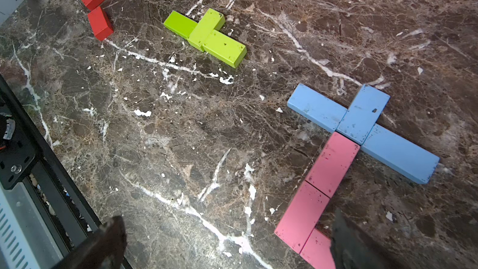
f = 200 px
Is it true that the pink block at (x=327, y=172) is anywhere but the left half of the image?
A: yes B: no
A

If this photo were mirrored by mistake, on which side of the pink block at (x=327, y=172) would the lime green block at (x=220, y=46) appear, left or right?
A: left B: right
B

